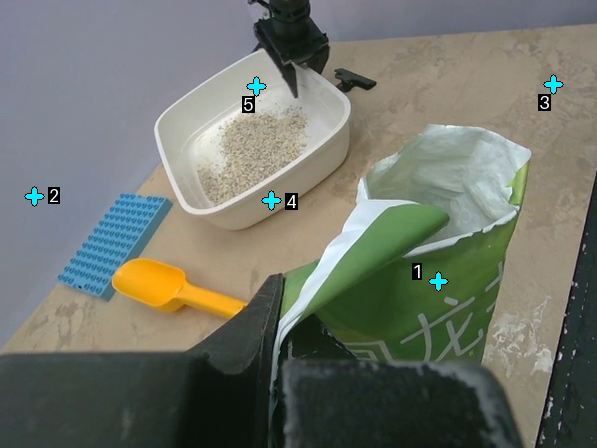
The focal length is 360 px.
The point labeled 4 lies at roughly 19.3 inches from the camera.
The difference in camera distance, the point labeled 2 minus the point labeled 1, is 17.7 inches.
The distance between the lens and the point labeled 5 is 28.6 inches.
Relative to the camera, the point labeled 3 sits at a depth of 19.2 inches.
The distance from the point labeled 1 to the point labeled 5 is 26.2 inches.
